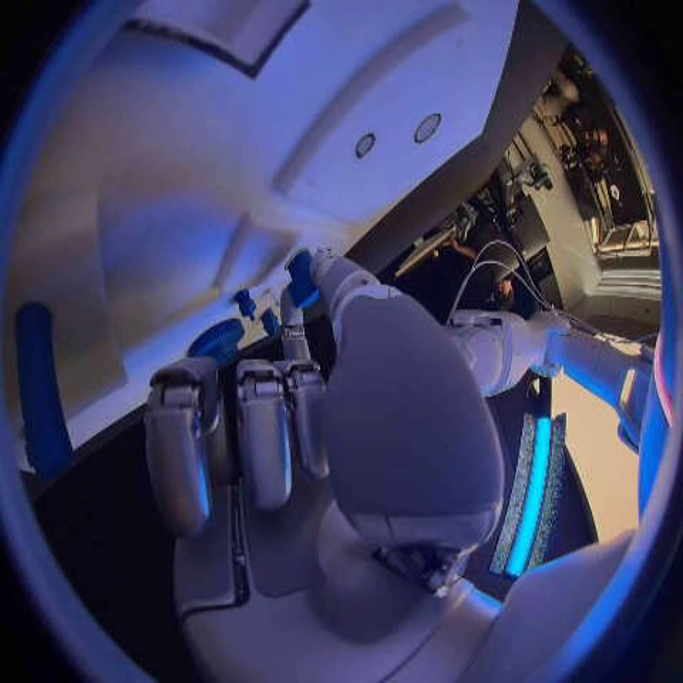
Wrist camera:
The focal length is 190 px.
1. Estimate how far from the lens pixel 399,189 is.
15.5cm, roughly.
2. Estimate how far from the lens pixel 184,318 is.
10.8cm, roughly.
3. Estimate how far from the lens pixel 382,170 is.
10.8cm, roughly.
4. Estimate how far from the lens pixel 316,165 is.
7.6cm, roughly.
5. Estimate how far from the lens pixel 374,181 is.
11.8cm, roughly.
